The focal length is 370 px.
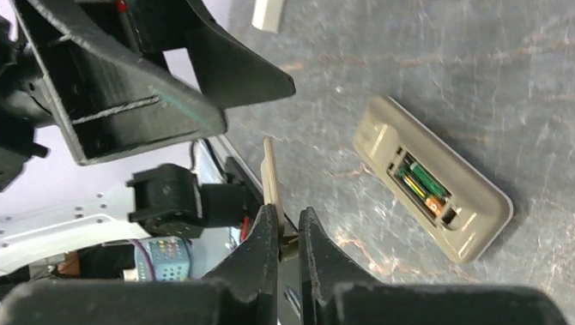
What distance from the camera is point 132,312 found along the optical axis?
3.3cm

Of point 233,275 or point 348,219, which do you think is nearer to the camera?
point 233,275

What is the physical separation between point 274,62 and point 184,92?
312mm

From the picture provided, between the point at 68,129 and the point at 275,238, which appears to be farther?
the point at 68,129

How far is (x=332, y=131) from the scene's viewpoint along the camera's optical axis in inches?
13.99

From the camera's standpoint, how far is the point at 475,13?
223 millimetres

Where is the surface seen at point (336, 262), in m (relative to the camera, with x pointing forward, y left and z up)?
(0.088, -0.012, -0.024)

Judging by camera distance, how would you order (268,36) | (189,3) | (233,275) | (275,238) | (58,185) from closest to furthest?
(233,275), (275,238), (189,3), (268,36), (58,185)

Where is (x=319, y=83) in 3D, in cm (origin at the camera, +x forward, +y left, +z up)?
(37.8, -3.3, 8.0)

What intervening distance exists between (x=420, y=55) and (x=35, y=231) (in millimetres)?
455

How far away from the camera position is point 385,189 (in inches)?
11.34

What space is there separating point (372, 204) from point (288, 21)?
0.253m

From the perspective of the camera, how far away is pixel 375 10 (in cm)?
30.4

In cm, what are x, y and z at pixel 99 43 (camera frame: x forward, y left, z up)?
(17.7, 8.8, 5.6)

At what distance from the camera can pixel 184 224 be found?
0.453 metres

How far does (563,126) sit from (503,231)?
6.4 centimetres

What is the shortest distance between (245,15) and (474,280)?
48.6 centimetres

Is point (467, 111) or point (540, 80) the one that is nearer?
point (540, 80)

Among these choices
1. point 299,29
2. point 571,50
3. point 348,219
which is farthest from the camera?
point 299,29

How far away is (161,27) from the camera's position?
0.258 m

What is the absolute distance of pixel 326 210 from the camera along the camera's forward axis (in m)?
0.363

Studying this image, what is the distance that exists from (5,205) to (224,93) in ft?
2.077

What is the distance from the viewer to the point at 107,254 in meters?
1.322
